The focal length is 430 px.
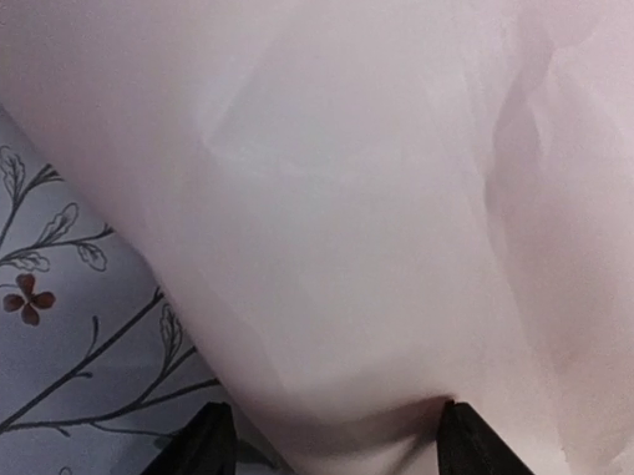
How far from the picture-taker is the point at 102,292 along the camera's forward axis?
9.8 centimetres

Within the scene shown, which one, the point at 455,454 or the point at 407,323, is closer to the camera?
the point at 455,454

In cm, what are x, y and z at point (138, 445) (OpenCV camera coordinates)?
(-4.5, 5.3, 9.2)

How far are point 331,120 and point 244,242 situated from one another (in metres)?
0.036

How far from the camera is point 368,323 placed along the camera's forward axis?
0.337ft

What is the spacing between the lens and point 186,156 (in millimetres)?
94

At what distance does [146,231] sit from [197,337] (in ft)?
0.099

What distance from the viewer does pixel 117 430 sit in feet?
0.296

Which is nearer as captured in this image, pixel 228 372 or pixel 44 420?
pixel 44 420

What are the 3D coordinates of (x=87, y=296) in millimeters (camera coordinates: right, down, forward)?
(-57, 15, 95)

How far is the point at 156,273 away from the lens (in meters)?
0.104

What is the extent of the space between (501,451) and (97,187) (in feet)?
0.355

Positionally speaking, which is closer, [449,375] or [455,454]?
[455,454]

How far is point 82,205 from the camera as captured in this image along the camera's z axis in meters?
0.100

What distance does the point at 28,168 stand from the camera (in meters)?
0.092

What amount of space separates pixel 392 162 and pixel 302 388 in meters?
0.062

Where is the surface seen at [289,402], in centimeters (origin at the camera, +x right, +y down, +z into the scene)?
(-0.7, 4.3, 10.5)

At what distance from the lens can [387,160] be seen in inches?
4.08

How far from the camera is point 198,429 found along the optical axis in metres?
0.081
